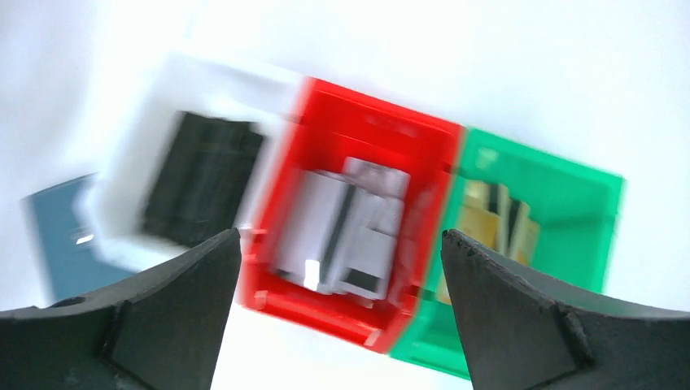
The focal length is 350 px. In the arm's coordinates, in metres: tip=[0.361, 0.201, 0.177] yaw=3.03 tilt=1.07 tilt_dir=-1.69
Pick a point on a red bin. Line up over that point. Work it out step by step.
Red bin: at (351, 125)
Going straight down, the gripper lands at: (338, 248)
Offset right in the picture ≈ 0.010 m
Offset up in the picture ≈ 0.100 m
Picture right, in the arm's axes = (cos(yaw), sin(yaw)) = (cos(3.03), sin(3.03)) = (-0.994, 0.111)
Picture up, in the arm's axes = (-sin(yaw), cos(yaw)) = (-0.111, -0.994)
Move = offset right × picture right + offset up × picture up = 0.010 × (-0.994, 0.111) + 0.100 × (-0.111, -0.994) = (-0.021, -0.098) m
Target = tip + move = (0.361, 0.201) + (-0.021, -0.098) = (0.340, 0.103) m
Distance to move = √((-0.021)² + (-0.098)²) = 0.100 m
Already lined up (within 0.02 m)? 0.100 ≥ 0.02, so no
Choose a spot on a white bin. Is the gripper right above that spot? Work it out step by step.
White bin: at (211, 84)
Going straight down, the gripper lands at: (338, 248)
Offset right in the picture ≈ -0.109 m
Offset up in the picture ≈ 0.137 m
Picture right, in the arm's axes = (cos(yaw), sin(yaw)) = (cos(3.03), sin(3.03)) = (-0.994, 0.111)
Picture up, in the arm's axes = (-sin(yaw), cos(yaw)) = (-0.111, -0.994)
Move = offset right × picture right + offset up × picture up = -0.109 × (-0.994, 0.111) + 0.137 × (-0.111, -0.994) = (0.093, -0.148) m
Target = tip + move = (0.361, 0.201) + (0.093, -0.148) = (0.454, 0.053) m
Distance to move = √(0.093² + (-0.148)²) = 0.175 m
Lined up (within 0.02 m)? 0.175 ≥ 0.02, so no
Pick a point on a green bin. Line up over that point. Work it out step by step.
Green bin: at (571, 192)
Going straight down, the gripper lands at: (338, 248)
Offset right in the picture ≈ 0.179 m
Offset up in the picture ≈ 0.041 m
Picture right, in the arm's axes = (cos(yaw), sin(yaw)) = (cos(3.03), sin(3.03)) = (-0.994, 0.111)
Picture up, in the arm's axes = (-sin(yaw), cos(yaw)) = (-0.111, -0.994)
Move = offset right × picture right + offset up × picture up = 0.179 × (-0.994, 0.111) + 0.041 × (-0.111, -0.994) = (-0.182, -0.021) m
Target = tip + move = (0.361, 0.201) + (-0.182, -0.021) = (0.179, 0.180) m
Distance to move = √((-0.182)² + (-0.021)²) = 0.183 m
Already lined up (within 0.02 m)? 0.183 ≥ 0.02, so no
